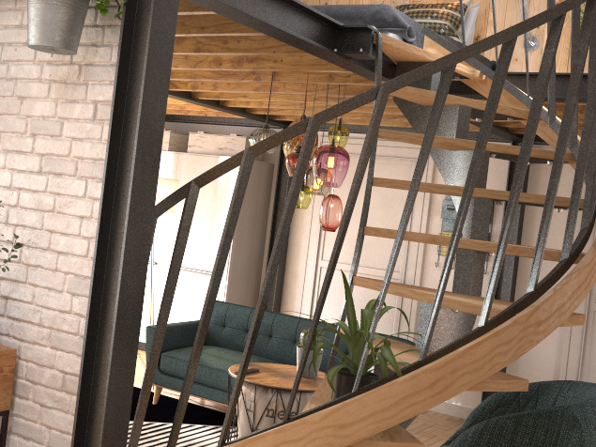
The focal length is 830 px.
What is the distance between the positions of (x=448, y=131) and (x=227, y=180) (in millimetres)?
3873

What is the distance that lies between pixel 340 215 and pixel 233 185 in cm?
270

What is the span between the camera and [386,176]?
7583 mm

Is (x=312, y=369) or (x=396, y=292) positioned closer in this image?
(x=396, y=292)

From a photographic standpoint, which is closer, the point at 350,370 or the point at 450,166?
the point at 350,370

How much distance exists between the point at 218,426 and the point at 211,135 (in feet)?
10.1

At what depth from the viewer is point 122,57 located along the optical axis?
2.85 metres

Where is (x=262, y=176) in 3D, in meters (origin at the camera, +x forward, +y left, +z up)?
(8.03, 0.35, 0.46)

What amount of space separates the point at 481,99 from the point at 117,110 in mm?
2635

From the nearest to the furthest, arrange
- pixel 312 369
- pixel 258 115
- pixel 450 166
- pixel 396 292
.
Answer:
pixel 396 292
pixel 450 166
pixel 312 369
pixel 258 115

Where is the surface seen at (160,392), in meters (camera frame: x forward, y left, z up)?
(6.30, 1.05, -1.27)

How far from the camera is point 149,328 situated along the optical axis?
6.29 m

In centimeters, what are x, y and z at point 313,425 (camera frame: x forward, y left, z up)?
(276, -5, -66)

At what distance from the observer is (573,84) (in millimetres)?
3119

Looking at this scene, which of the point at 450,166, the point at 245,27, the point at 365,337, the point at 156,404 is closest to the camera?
the point at 365,337

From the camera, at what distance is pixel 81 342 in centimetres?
300

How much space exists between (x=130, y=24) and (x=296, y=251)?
17.4 ft

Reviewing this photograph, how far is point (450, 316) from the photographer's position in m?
3.40

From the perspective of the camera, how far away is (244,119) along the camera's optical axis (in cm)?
828

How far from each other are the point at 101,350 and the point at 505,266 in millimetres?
4696

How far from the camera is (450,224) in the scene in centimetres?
726

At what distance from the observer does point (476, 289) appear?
3565 millimetres

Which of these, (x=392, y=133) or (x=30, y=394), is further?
(x=392, y=133)
